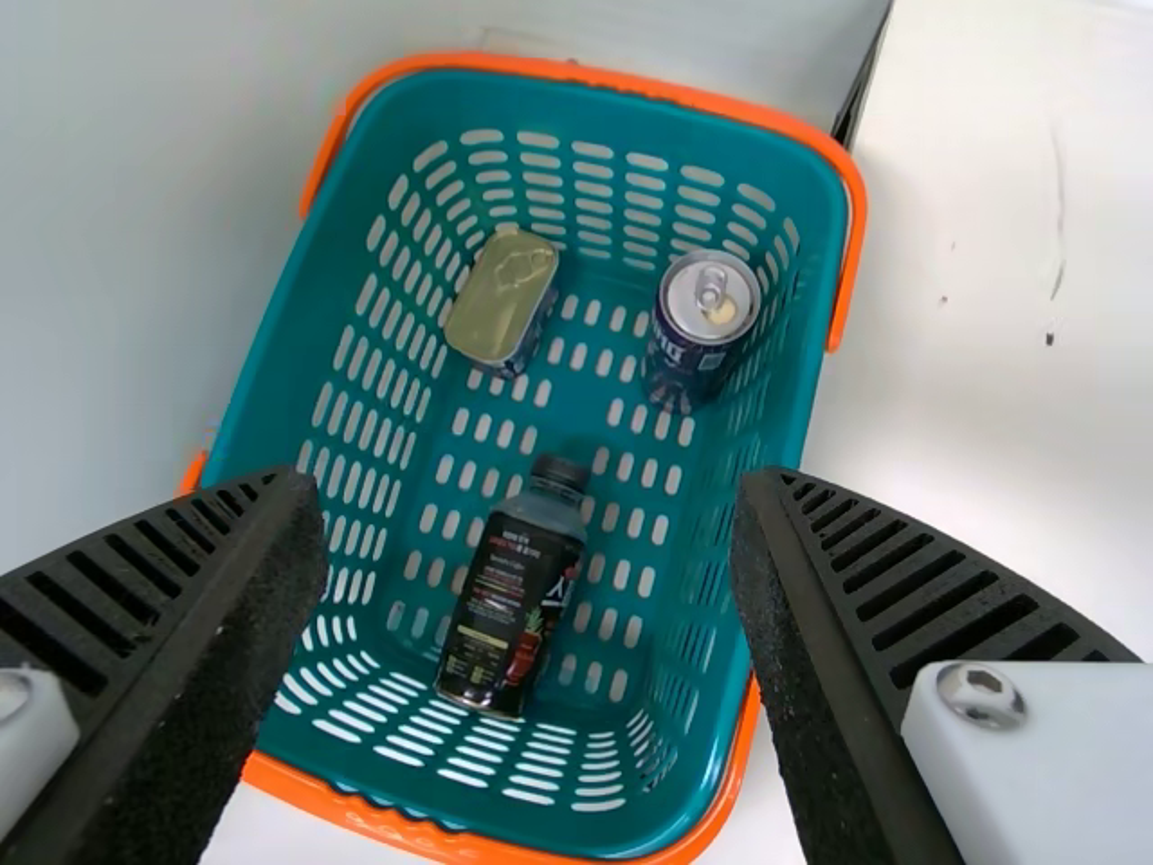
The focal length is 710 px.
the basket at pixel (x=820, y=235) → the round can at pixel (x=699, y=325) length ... 2.9 inches
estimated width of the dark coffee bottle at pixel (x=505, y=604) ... 2.3 inches
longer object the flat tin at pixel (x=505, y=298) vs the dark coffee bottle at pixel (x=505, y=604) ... The dark coffee bottle
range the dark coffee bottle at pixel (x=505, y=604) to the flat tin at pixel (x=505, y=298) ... 8.2 inches
